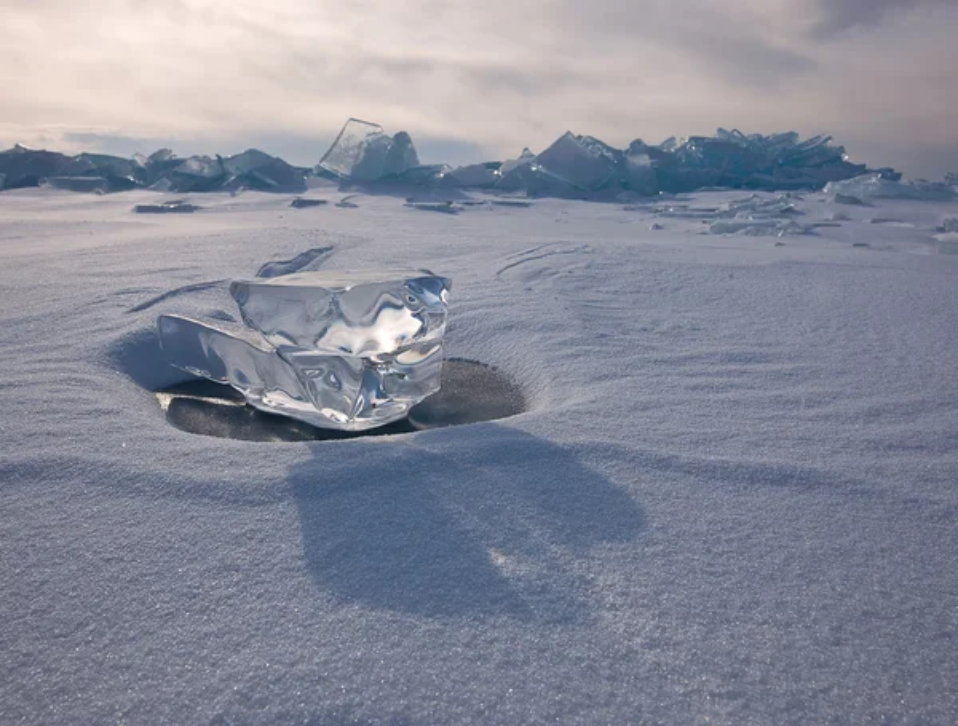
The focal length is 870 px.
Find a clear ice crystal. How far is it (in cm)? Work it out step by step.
Pixel: (324, 343)
Edges: (165, 350), (443, 337)
Apparent size = √((443 - 165)² + (350 - 337)²) = 278 px
Physical size ≈ 38.0 cm
Depth = focal length · physical size / apparent size = 870 · 38.0 / 278 = 118.9 cm
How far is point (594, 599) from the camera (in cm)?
78.9
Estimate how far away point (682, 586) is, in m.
0.804
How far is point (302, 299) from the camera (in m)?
1.166
